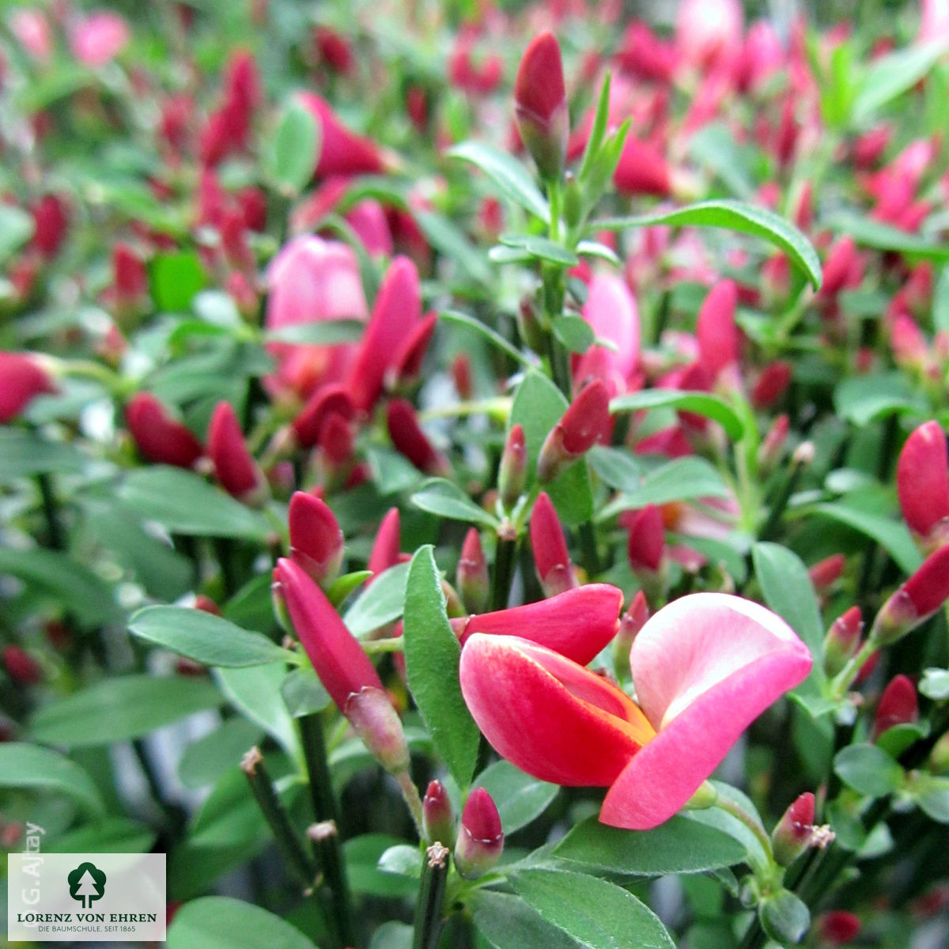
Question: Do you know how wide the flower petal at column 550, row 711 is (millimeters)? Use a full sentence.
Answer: The width of the flower petal at column 550, row 711 is 7 millimeters.

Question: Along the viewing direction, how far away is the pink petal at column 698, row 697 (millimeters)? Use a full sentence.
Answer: From where the picture was taken, the pink petal at column 698, row 697 is about 80 millimeters away.

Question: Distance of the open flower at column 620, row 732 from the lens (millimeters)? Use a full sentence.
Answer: The distance between the lens and the open flower at column 620, row 732 is 83 millimeters.

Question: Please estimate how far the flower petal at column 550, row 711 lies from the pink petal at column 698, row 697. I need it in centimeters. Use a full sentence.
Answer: Going straight from the flower petal at column 550, row 711 to the pink petal at column 698, row 697 covers 0.9 centimeters.

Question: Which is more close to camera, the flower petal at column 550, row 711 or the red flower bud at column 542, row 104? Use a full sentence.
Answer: Depth-wise, of the flower petal at column 550, row 711 and the red flower bud at column 542, row 104, the nearer is the flower petal.

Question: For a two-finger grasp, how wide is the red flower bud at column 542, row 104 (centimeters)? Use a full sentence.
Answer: For the red flower bud at column 542, row 104, the width is 0.4 centimeters.

